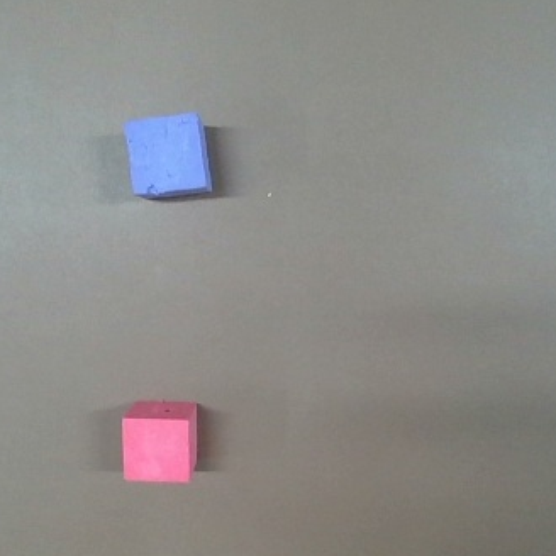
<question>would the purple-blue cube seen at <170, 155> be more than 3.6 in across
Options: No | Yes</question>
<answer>No</answer>
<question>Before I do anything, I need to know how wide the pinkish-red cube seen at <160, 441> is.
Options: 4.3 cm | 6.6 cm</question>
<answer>6.6 cm</answer>
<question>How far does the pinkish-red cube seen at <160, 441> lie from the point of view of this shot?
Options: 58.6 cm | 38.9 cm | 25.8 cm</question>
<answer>58.6 cm</answer>
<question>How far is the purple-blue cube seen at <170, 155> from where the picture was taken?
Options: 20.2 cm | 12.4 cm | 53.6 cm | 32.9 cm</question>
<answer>53.6 cm</answer>
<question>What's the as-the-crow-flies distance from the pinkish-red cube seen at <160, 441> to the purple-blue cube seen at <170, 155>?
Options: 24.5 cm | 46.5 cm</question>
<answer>24.5 cm</answer>
